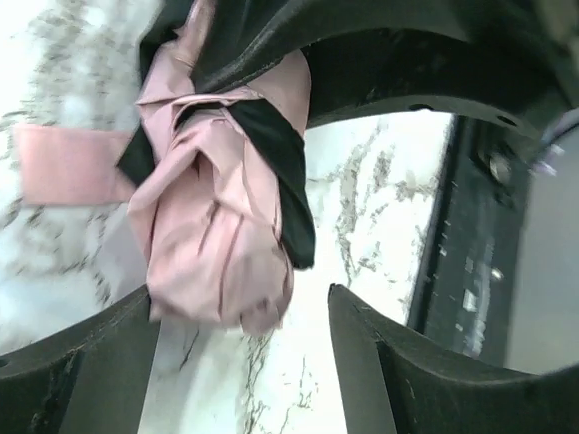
**Question:** Quick sanity check: is the pale pink fabric compact umbrella closer than 6 centimetres to the end effector tips? Reply YES or NO.
**Answer:** YES

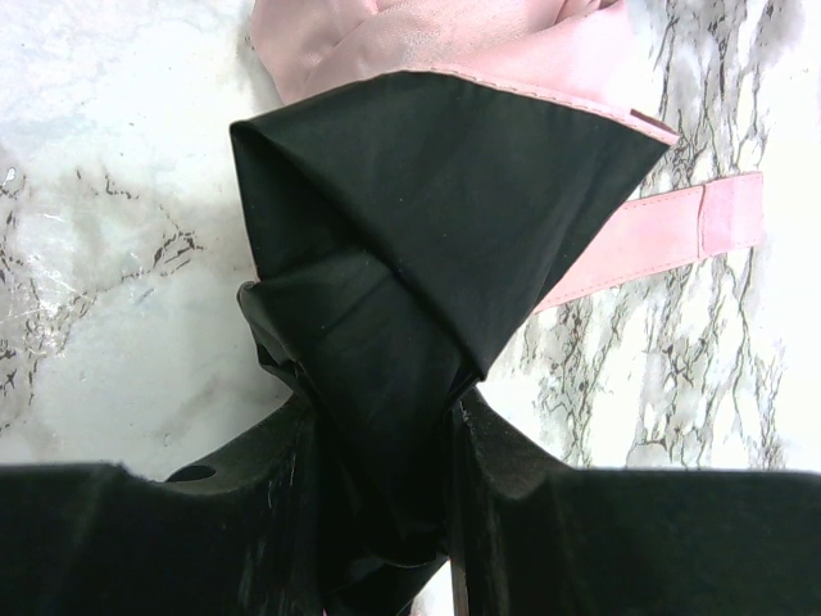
**Question:** Quick sanity check: is the pink strap closer than 8 centimetres to the end effector tips? Reply YES or NO.
**Answer:** NO

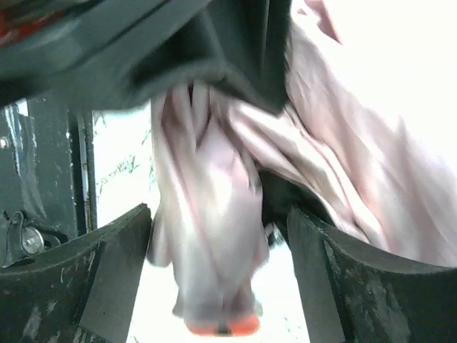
**Question:** Quick sanity check: is the fabric @ (370, 146) closer than 5 centimetres to the end effector tips? Reply YES or NO.
**Answer:** NO

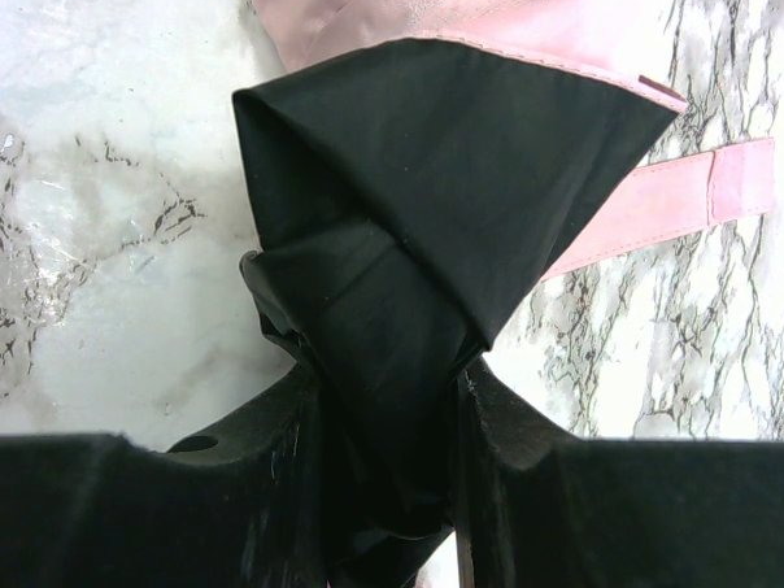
**Question:** Quick sanity check: is the pink strap @ (665, 201) closer than 6.2 centimetres to the end effector tips? Reply YES or NO.
**Answer:** NO

